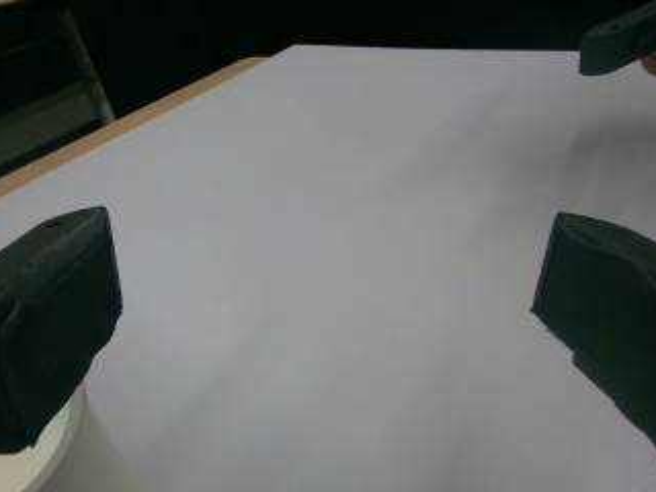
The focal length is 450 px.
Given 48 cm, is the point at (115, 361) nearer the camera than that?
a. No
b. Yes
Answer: b. Yes
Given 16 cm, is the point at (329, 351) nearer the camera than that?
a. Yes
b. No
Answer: b. No
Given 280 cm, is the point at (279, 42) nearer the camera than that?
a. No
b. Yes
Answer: b. Yes
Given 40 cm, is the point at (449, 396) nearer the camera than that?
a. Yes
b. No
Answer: a. Yes
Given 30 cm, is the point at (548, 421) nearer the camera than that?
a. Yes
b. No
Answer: a. Yes
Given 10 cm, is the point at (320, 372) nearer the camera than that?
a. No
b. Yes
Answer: a. No
